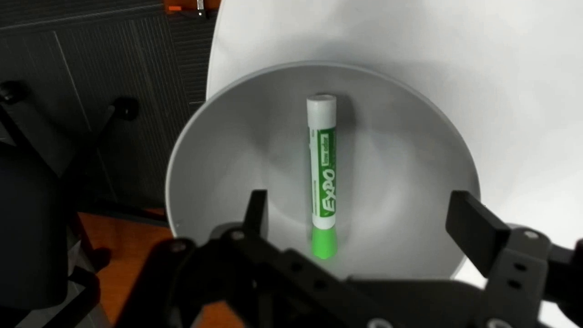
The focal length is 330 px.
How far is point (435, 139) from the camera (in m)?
0.184
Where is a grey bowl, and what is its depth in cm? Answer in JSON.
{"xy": [401, 160], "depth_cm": 22.6}
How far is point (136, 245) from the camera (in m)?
1.155
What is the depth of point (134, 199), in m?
1.157
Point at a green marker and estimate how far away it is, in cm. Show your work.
Location: (324, 177)
Opposite edges: (311, 177), (335, 177)
Size in the image = 335 - 311 = 24 px
Real size ≈ 1.6 cm
Depth = focal length * real size / size in the image = 330 * 1.6 / 24 = 22.0 cm
